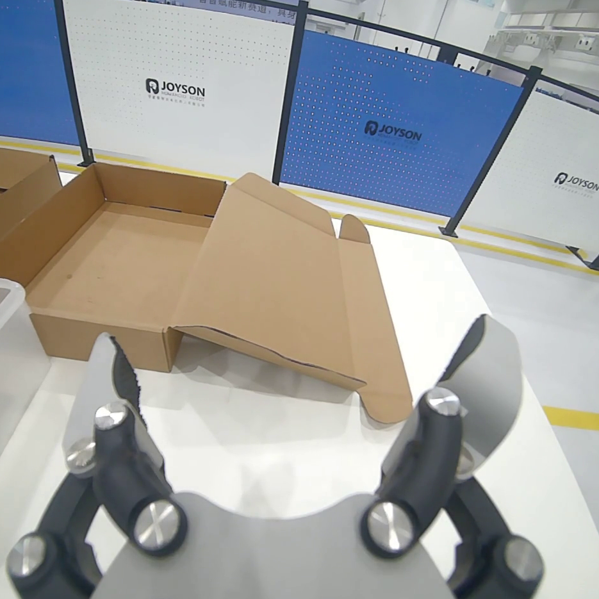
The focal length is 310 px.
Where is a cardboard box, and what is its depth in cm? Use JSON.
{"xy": [128, 254], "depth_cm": 42.8}
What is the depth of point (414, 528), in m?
0.054
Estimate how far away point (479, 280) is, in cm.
200.8
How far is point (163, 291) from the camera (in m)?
0.389
